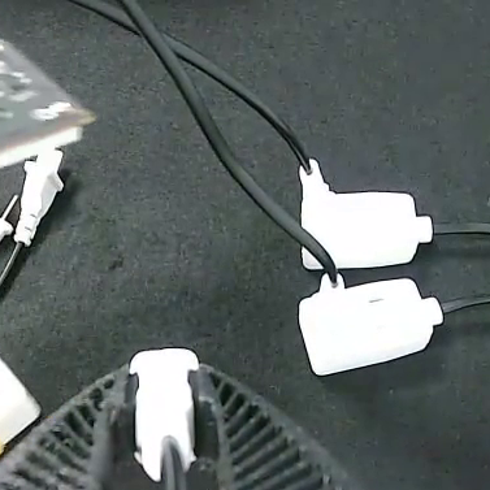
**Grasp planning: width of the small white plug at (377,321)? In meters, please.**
Around 0.032 m

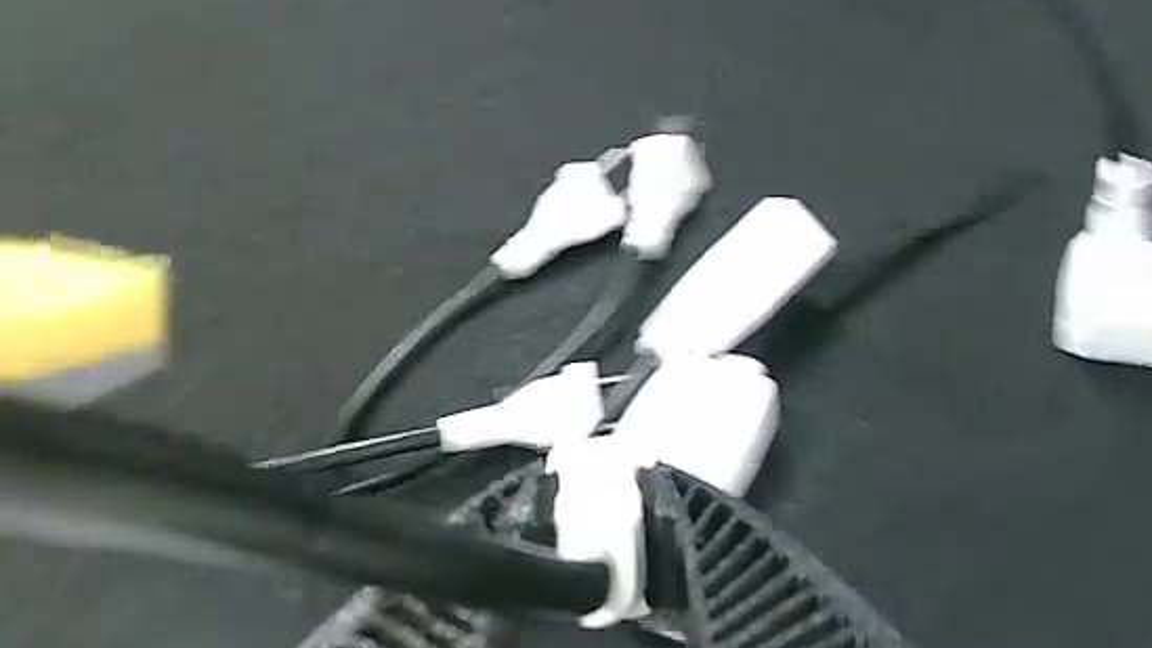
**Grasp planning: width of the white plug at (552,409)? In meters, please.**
Around 0.015 m

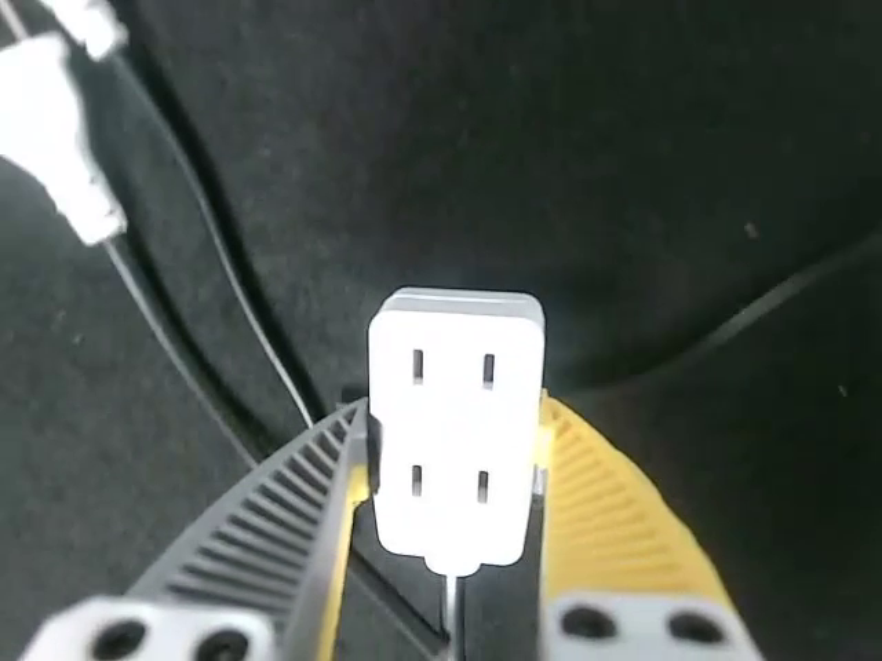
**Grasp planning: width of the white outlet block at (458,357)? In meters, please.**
Around 0.028 m

